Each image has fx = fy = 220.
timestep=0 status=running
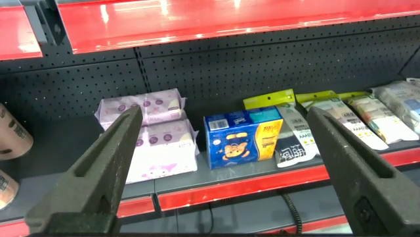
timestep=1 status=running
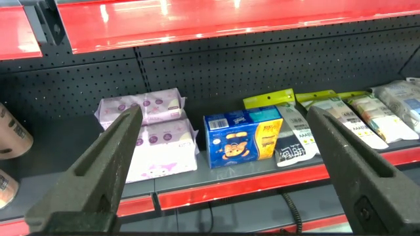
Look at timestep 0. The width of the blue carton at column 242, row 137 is 16.5 centimetres.
